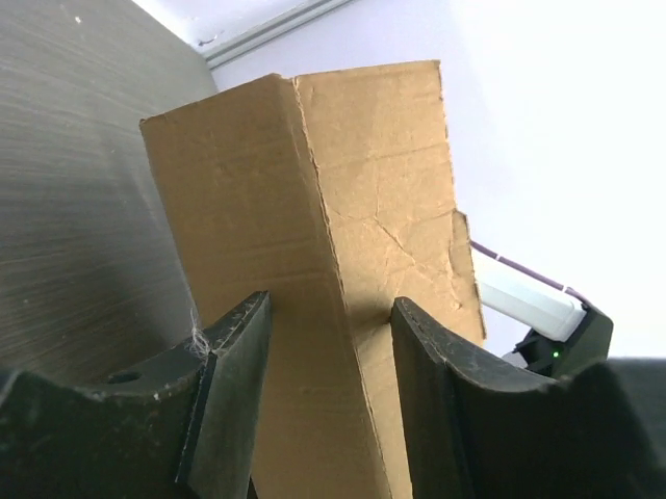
Of the spot at pixel (100, 233) and the spot at pixel (357, 82), the more remote from the camera is the spot at pixel (100, 233).
The depth offset of the spot at pixel (375, 199) relative to the spot at pixel (212, 355) is 7.1 cm.
For the spot at pixel (232, 388) versus the spot at pixel (259, 232), the deeper object is the spot at pixel (259, 232).
Seen from the camera, the spot at pixel (602, 221) lies at a depth of 73.6 cm.
The spot at pixel (375, 199) lies at a distance from the spot at pixel (259, 232) of about 4.6 cm.
The distance separating the spot at pixel (357, 82) and the spot at pixel (232, 388) is roughly 11.1 cm.
The real-world distance between the spot at pixel (602, 221) and the spot at pixel (100, 233) is approximately 79.1 cm.
